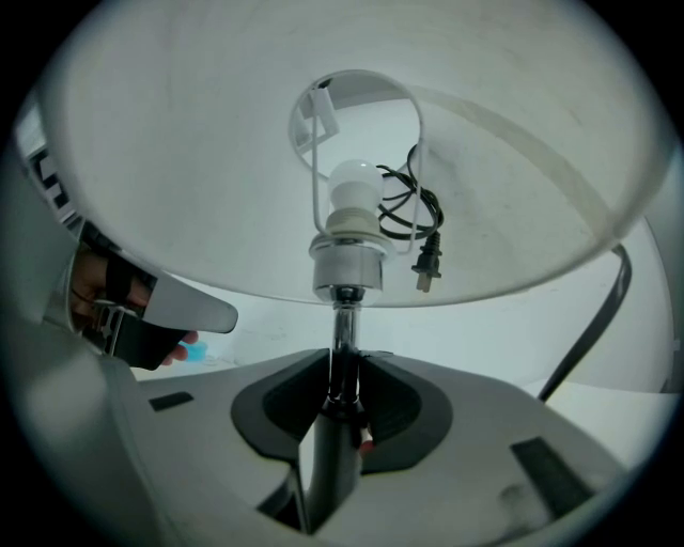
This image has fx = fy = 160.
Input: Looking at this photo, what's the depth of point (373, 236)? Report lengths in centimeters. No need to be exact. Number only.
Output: 10
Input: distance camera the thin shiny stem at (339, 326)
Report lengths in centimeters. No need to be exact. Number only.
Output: 10
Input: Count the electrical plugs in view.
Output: one plug
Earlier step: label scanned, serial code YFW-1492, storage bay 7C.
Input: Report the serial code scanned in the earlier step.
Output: YFW-1492
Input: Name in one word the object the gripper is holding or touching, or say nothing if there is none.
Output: lamp
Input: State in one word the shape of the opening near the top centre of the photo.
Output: round
